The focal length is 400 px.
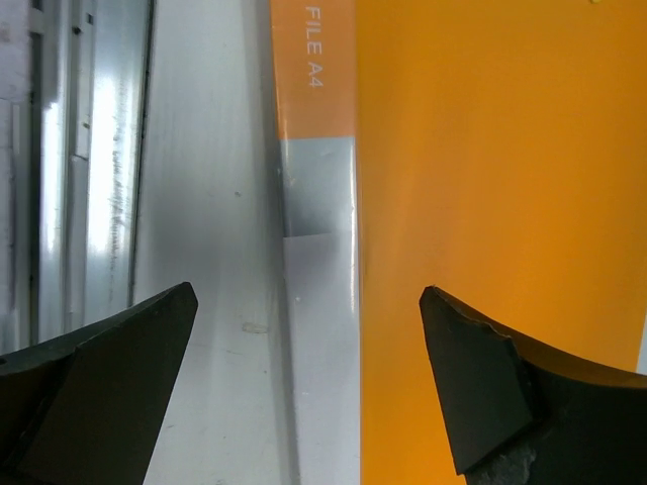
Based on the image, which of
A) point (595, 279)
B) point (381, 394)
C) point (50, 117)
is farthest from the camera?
point (595, 279)

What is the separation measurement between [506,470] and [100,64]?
7.54 inches

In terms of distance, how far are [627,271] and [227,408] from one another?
259 millimetres

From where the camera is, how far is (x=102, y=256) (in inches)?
6.86

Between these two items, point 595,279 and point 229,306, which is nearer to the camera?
point 229,306

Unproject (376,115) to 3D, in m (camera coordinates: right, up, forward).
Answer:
(0.023, 0.059, 0.176)

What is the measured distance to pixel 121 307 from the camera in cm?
18.1

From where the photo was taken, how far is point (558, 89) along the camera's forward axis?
201 millimetres

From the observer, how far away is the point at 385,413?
21.9 cm

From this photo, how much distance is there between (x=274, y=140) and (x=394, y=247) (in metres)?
0.076

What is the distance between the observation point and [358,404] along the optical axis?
21.1 centimetres

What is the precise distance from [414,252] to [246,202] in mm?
86

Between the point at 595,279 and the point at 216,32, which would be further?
the point at 595,279

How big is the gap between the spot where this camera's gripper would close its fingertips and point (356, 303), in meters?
0.052

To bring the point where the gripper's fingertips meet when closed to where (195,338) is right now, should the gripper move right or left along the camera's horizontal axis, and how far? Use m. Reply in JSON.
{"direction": "left", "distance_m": 0.056}

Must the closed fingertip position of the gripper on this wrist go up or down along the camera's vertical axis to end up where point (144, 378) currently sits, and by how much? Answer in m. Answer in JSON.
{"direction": "down", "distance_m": 0.019}

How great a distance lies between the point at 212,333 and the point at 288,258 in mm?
55

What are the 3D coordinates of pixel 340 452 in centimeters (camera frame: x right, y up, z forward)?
(0.9, -11.2, 21.5)

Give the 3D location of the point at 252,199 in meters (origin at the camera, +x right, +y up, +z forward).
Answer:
(-0.033, 0.023, 0.183)

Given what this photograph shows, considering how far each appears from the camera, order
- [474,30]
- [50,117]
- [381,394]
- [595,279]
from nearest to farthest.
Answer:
[50,117], [474,30], [381,394], [595,279]

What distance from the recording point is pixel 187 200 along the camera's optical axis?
17.6cm

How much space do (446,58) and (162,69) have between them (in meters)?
0.124

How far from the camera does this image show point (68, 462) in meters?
0.077

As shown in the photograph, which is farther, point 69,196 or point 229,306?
point 229,306

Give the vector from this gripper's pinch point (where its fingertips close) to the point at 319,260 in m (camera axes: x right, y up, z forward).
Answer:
(0.005, 0.011, 0.034)

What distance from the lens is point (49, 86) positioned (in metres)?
0.155

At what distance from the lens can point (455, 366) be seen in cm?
11.0
